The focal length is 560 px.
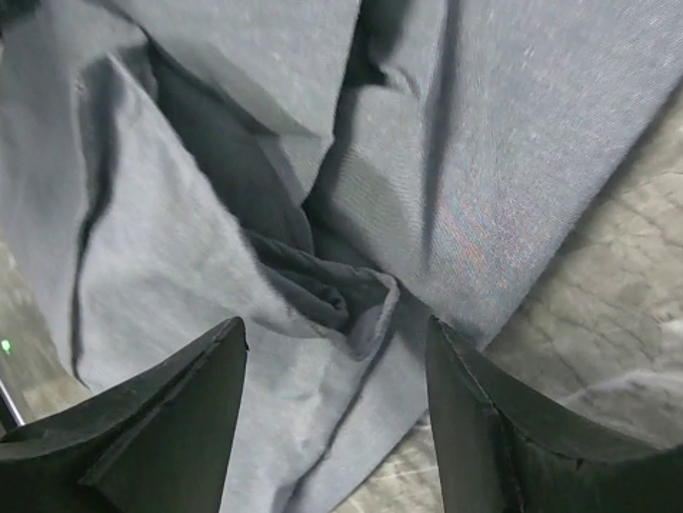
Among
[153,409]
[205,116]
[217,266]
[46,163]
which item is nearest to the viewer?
[153,409]

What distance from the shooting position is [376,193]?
15.1cm

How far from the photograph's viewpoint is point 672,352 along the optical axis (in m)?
0.123

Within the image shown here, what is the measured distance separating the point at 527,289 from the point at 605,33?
2.32 inches

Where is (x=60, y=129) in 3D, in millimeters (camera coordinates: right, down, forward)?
(-116, -53, 233)

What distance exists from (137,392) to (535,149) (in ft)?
0.330

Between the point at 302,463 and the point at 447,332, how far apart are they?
0.093 meters

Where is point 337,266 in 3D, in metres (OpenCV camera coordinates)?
(-0.001, 0.003, 0.163)

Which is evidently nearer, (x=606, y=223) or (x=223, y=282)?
(x=606, y=223)

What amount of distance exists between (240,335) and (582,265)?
0.085m

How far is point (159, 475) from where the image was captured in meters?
0.085

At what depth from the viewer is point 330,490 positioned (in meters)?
0.203

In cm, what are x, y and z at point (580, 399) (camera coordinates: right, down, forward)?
(6.0, 3.6, 13.9)

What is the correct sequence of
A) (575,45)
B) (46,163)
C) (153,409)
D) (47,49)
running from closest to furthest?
1. (153,409)
2. (575,45)
3. (47,49)
4. (46,163)

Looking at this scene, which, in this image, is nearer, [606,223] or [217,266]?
[606,223]

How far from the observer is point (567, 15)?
122mm

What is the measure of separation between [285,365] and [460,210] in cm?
8.0

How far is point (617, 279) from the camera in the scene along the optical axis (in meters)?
0.127

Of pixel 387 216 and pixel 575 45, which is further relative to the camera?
pixel 387 216

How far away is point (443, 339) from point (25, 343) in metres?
0.370

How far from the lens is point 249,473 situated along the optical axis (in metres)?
0.213

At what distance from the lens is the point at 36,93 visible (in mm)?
244

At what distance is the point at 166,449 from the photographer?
8.8 cm
